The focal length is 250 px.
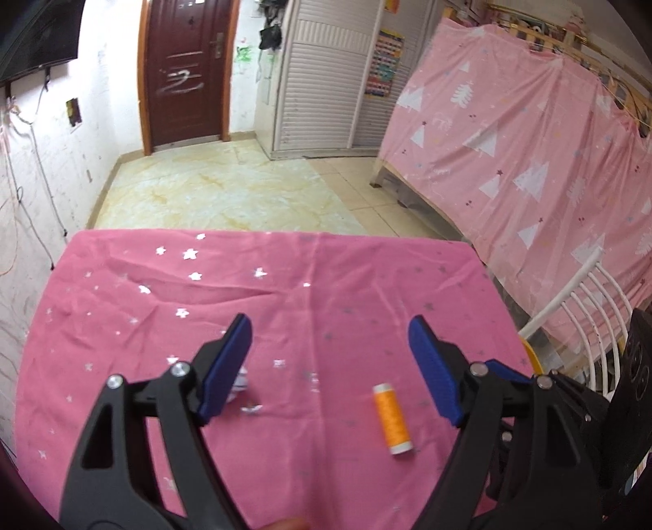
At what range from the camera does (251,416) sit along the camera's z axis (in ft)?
0.482

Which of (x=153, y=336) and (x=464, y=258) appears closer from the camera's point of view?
(x=153, y=336)

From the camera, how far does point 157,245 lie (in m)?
0.232

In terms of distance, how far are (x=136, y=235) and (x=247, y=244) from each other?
0.477ft

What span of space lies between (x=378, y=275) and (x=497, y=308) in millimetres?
168

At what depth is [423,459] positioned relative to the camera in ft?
0.450

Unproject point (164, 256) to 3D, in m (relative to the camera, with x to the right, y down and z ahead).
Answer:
(-0.175, -0.001, 0.225)

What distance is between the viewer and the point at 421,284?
269 millimetres

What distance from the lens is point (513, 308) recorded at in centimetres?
121.4

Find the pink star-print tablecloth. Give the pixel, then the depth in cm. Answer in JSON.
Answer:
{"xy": [285, 277], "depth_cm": 24.1}

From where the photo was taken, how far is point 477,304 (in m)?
0.262

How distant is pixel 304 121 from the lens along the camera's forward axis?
1.877 m

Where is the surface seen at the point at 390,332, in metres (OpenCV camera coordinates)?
(0.056, 0.069, 0.221)

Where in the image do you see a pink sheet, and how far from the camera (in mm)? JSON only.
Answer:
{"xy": [529, 147], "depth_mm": 915}

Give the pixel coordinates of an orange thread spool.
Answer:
[392, 418]

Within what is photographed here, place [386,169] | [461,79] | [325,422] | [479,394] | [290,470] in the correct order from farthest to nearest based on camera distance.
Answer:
[386,169]
[461,79]
[325,422]
[290,470]
[479,394]

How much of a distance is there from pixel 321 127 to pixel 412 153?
2.927 ft

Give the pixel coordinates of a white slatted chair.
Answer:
[566,291]

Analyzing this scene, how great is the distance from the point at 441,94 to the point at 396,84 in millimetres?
978

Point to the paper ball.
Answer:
(241, 383)

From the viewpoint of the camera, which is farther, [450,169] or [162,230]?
[450,169]

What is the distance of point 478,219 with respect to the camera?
4.062 feet
